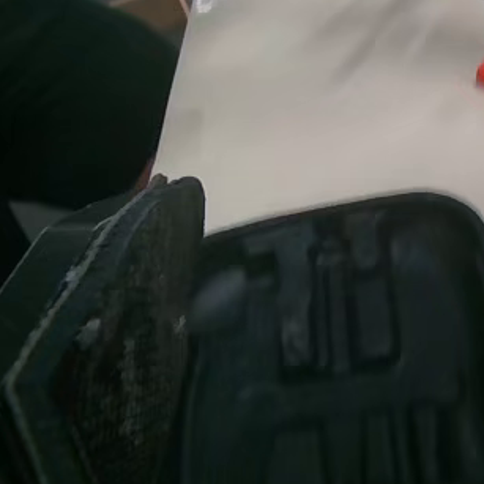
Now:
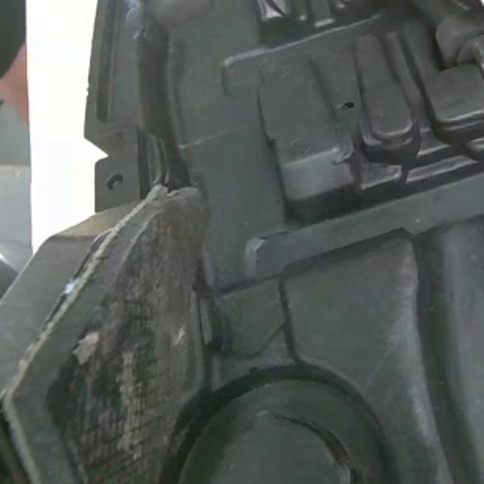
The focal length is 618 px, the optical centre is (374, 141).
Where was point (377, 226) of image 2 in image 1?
out of view
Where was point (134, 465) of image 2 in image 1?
on the gripper
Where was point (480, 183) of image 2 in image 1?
out of view
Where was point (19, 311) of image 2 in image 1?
on the gripper
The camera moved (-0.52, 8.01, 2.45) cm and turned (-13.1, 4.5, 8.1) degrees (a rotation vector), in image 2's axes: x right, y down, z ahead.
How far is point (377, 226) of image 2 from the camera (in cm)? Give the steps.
Same point in image 1: out of view, so can't triangulate
Depth: about 18.3 cm
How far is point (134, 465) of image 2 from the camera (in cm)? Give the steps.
Same point in image 1: it moves with the camera, so can't triangulate
Depth: about 7.0 cm
